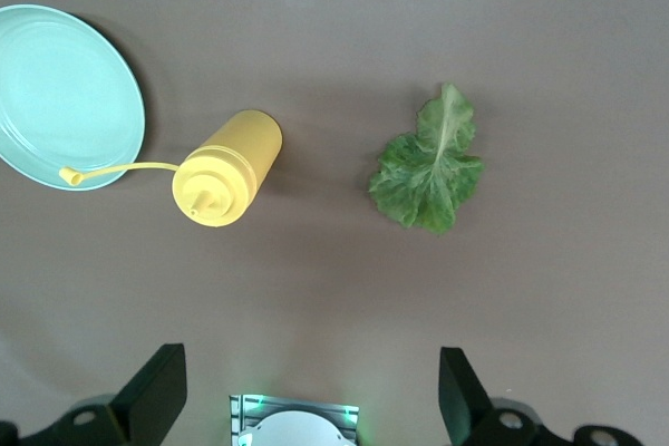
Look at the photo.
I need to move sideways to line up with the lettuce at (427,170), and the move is 10.5 centimetres right.
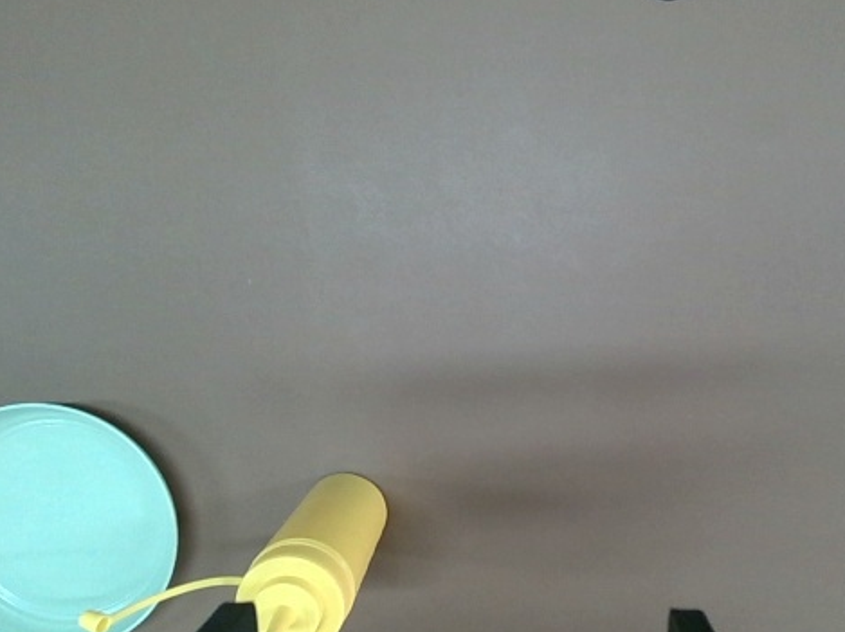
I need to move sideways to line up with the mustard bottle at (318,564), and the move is 9.9 centimetres left.
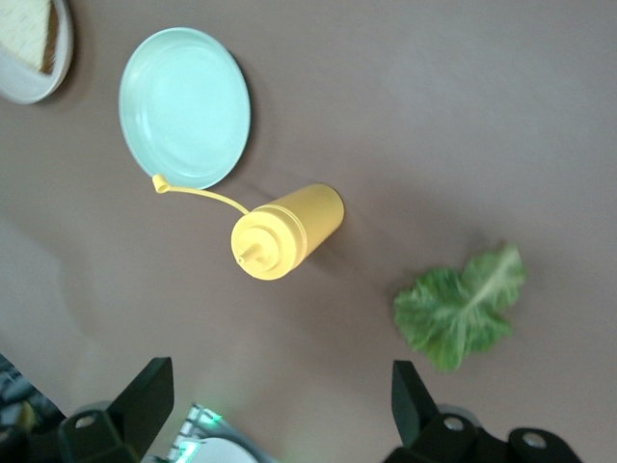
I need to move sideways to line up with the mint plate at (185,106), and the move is 15.1 centimetres left.
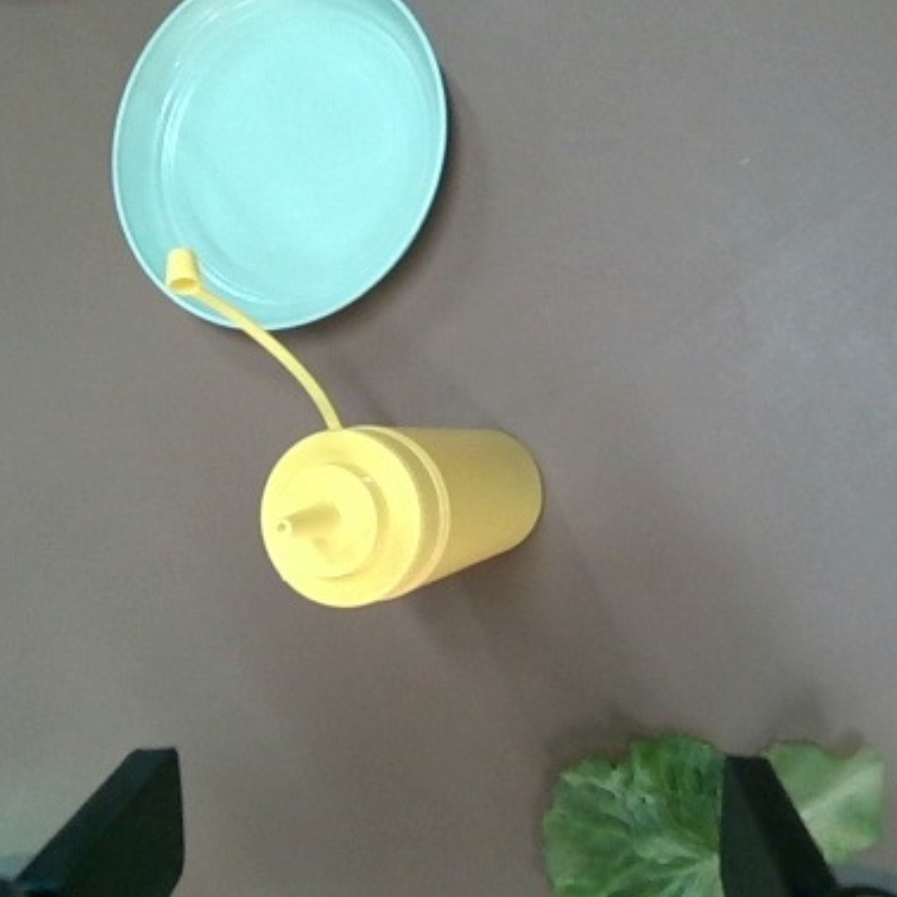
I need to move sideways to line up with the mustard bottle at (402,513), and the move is 2.8 centimetres left.
